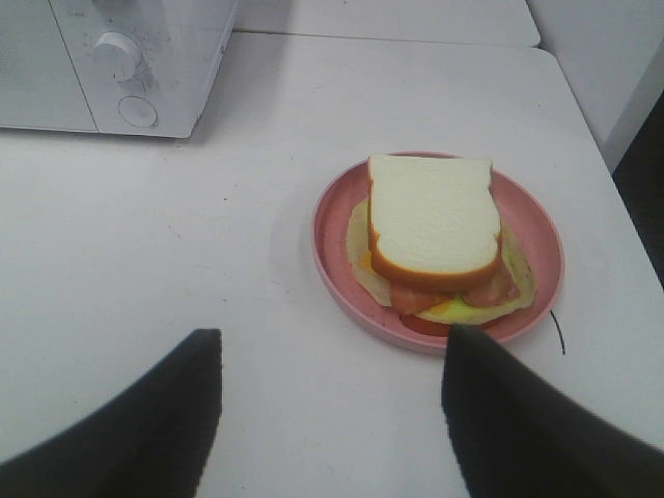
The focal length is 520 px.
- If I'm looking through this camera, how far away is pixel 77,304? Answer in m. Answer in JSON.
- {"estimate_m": 0.410}
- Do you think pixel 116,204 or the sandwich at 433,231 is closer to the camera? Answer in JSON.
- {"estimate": "sandwich at 433,231"}
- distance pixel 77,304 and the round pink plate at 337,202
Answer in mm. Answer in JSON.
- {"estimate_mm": 225}
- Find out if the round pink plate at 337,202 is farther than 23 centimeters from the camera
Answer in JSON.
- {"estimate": true}
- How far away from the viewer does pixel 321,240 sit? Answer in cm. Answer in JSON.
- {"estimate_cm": 43.1}
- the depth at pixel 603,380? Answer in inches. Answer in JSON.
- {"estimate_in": 15.2}
